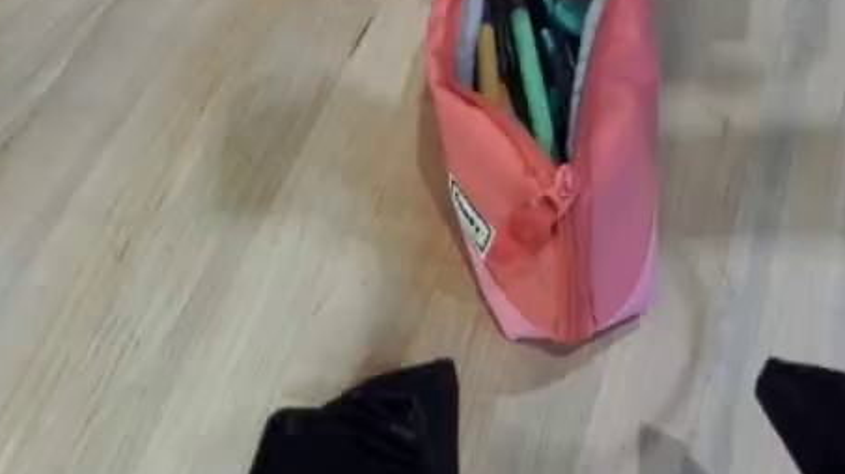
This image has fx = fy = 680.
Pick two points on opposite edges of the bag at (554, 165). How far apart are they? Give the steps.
True size ≈ 9.3 cm
Edges: (446, 165), (657, 165)
Apparent size = 657 - 446 = 211 px
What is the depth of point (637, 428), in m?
0.315
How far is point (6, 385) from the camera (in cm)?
30.3
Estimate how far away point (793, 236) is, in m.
0.358
